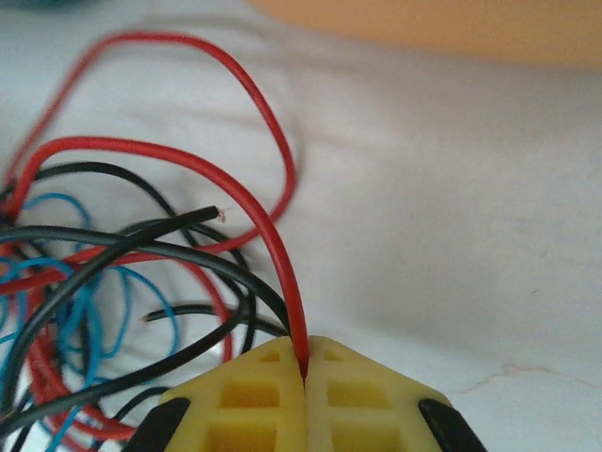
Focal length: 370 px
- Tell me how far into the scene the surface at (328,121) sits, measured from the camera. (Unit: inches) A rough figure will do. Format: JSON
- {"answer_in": 4}
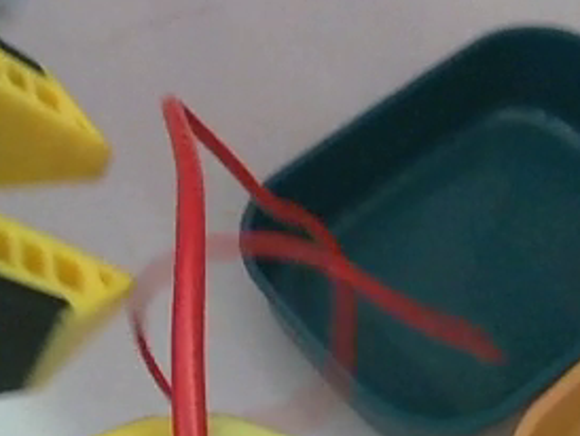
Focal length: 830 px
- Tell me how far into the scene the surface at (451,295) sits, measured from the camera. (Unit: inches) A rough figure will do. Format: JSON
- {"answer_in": 19}
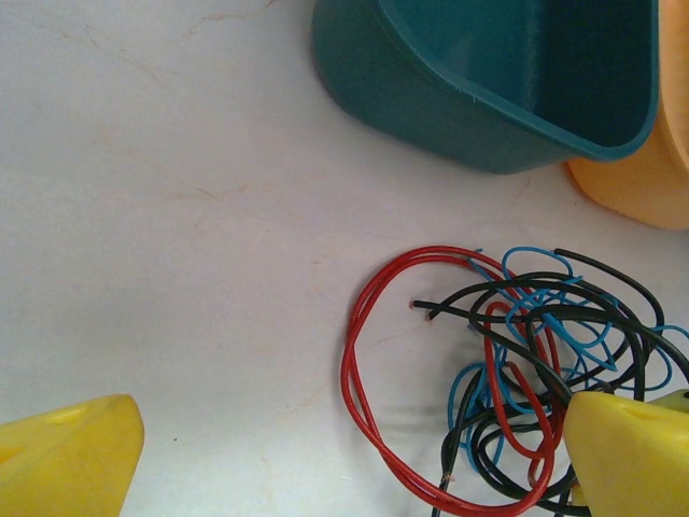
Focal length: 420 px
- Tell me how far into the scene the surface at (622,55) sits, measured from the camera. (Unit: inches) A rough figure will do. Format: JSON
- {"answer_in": 8}
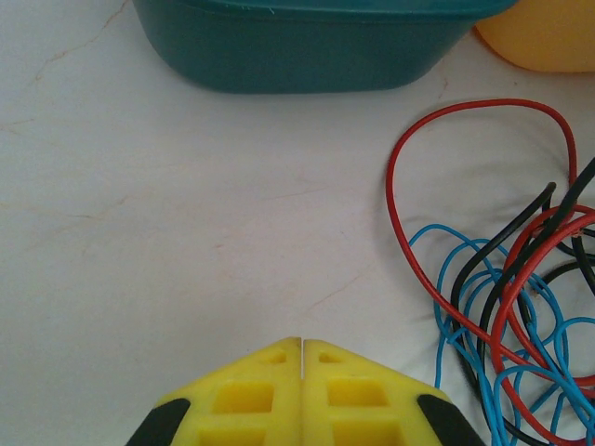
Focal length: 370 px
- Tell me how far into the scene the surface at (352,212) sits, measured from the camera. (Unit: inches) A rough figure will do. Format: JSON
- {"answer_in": 6}
